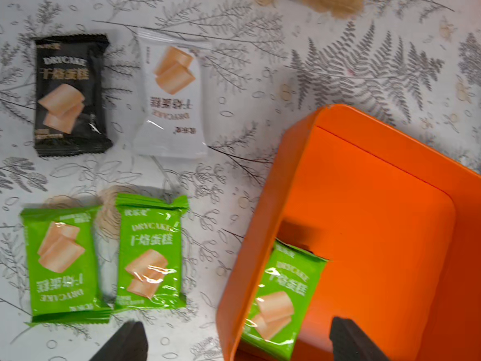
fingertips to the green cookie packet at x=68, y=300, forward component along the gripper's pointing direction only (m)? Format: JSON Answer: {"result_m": 0.07}
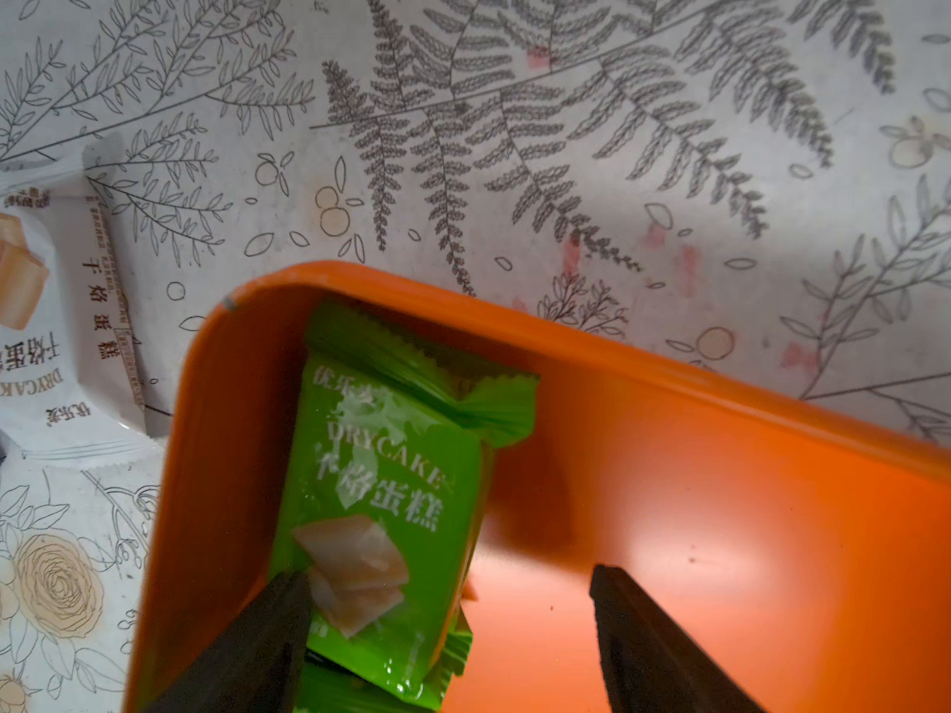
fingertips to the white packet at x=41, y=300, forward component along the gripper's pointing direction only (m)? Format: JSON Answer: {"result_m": 0.05}
